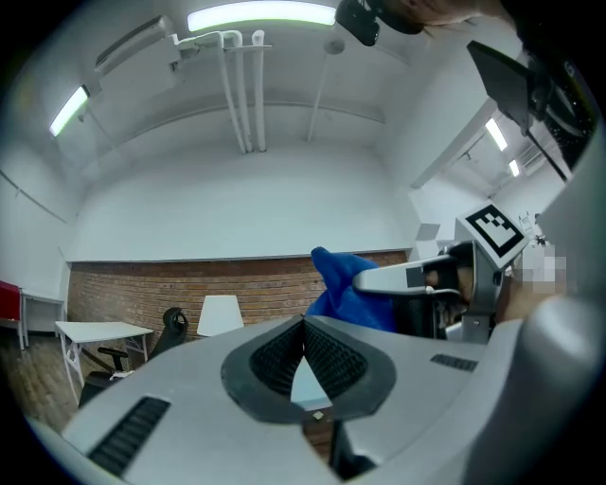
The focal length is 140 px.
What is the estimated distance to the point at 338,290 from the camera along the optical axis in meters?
0.15

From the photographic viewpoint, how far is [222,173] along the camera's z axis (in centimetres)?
145.3

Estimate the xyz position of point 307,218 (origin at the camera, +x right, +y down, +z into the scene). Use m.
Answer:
(0.047, -0.244, 1.370)

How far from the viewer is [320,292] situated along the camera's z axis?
1.27 metres

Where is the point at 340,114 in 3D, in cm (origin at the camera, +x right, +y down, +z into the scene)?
(51.9, -176.7, 152.1)

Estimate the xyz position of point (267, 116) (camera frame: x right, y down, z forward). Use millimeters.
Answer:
(-458, -1679, 1483)

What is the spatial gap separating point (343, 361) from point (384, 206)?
73.94 inches

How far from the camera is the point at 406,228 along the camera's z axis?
1.49 m

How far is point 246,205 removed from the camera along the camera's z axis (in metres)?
1.34

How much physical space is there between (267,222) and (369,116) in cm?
206.9

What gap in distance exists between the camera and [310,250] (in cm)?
125.8

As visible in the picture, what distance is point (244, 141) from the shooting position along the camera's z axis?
1490mm

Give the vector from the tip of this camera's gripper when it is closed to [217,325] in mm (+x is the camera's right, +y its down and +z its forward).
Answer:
(-402, 327, 442)

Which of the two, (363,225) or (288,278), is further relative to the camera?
(363,225)

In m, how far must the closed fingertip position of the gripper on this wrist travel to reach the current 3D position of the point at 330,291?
0.05

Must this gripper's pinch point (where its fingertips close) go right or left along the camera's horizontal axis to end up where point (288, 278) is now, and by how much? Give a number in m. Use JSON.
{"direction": "left", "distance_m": 0.137}

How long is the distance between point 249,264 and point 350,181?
4.936 ft

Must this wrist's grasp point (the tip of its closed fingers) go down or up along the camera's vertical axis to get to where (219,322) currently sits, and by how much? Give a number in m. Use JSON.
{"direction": "down", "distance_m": 0.314}

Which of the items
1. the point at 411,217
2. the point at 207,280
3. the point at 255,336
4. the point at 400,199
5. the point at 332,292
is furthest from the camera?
the point at 400,199

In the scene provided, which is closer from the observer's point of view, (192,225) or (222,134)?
(192,225)

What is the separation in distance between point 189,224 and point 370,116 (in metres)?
2.67

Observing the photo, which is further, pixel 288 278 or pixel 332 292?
pixel 288 278

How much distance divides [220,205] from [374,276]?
5.066 feet

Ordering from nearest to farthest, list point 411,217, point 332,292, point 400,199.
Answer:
point 332,292, point 411,217, point 400,199

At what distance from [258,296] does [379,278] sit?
124.3 cm

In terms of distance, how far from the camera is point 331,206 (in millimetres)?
1461

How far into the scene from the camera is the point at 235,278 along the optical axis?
4.004 ft
